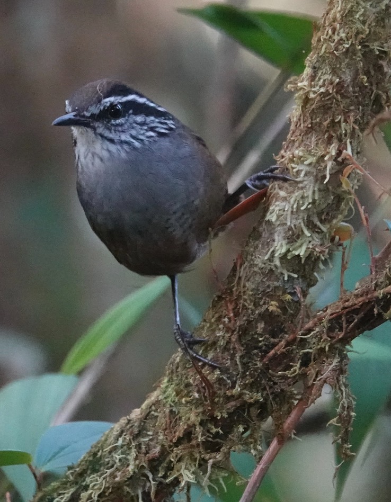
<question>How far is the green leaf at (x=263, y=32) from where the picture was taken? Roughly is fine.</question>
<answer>28 cm</answer>
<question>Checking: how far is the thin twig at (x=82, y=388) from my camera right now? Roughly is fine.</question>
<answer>35 cm</answer>
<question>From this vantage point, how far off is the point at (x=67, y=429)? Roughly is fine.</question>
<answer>25 cm</answer>
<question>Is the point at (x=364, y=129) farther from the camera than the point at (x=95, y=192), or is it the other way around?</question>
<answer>the point at (x=95, y=192)</answer>
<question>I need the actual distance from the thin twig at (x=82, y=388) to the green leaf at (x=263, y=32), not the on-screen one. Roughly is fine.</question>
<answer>17 cm</answer>
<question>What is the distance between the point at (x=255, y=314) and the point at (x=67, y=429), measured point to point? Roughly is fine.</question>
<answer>7 cm</answer>
